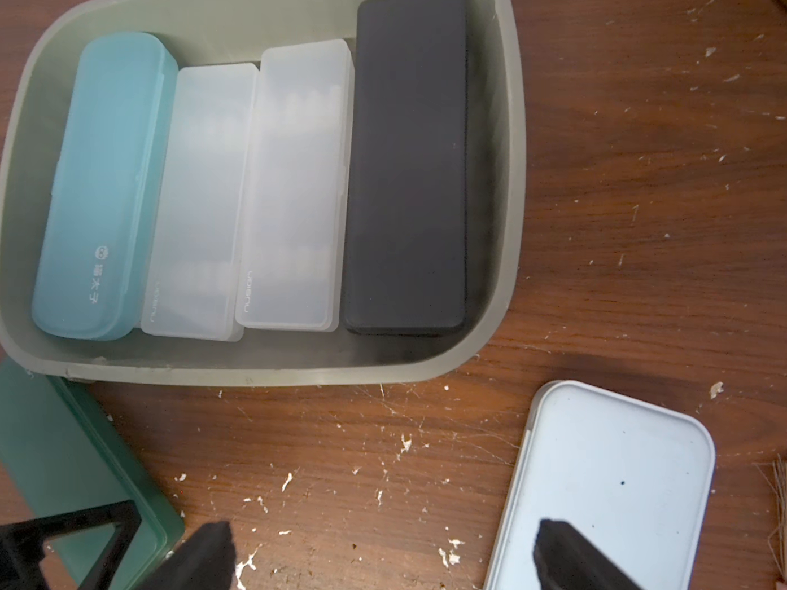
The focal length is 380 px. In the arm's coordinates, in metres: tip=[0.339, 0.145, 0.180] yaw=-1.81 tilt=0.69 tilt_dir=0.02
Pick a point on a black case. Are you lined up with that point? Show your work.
Black case: at (405, 253)
Where the gripper would land if it went straight down: (416, 464)
Offset right in the picture: about -0.001 m
Offset up in the picture: about 0.117 m
Picture right, in the arm's axes = (cos(yaw), sin(yaw)) = (cos(-1.81), sin(-1.81)) = (-0.237, -0.972)
Picture up, in the arm's axes = (-sin(yaw), cos(yaw)) = (0.972, -0.237)
Move = offset right * picture right + offset up * picture up = -0.001 * (-0.237, -0.972) + 0.117 * (0.972, -0.237) = (0.114, -0.027) m
New position = tip + move = (0.339, 0.145) + (0.114, -0.027) = (0.453, 0.118) m
Length of the move = sqrt(0.114^2 + (-0.027)^2) = 0.117 m
Lined up (within 0.02 m)? 0.117 >= 0.02, so no
